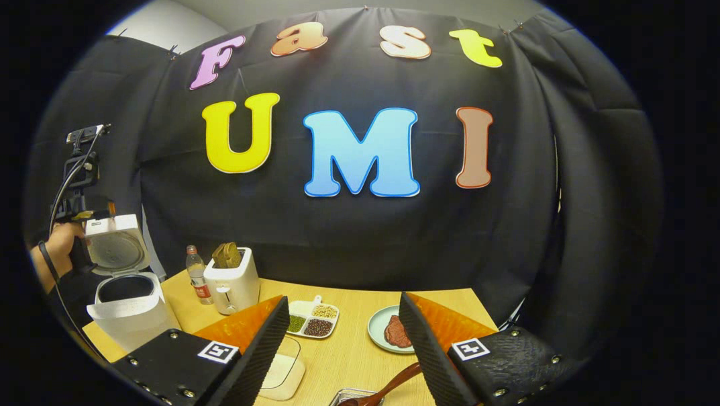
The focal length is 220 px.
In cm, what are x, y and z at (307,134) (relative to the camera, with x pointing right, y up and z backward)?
(-16.2, 24.6, -63.6)

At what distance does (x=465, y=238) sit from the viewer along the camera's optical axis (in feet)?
2.163

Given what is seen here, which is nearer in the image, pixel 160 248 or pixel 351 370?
pixel 351 370

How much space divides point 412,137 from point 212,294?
77.1 centimetres

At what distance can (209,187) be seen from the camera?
0.654m

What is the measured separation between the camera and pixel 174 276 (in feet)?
1.882

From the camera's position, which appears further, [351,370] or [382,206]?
[382,206]

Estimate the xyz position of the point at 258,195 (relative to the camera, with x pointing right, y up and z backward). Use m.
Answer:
(-0.337, 0.031, -0.663)

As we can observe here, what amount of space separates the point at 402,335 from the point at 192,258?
1.993 ft

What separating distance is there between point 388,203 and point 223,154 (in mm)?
603

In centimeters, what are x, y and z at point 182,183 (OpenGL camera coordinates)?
(-67.8, 9.2, -61.4)

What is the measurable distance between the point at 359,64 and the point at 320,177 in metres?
0.474

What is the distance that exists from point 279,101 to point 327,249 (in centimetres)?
59.5

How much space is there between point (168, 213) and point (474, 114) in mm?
1212

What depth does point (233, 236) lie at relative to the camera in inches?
26.85

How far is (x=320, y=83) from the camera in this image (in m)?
0.614

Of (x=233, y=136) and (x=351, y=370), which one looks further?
(x=233, y=136)

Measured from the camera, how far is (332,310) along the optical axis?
539mm

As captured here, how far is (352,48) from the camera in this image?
0.591m

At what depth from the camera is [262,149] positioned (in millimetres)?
643

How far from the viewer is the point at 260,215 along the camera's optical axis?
0.671 m
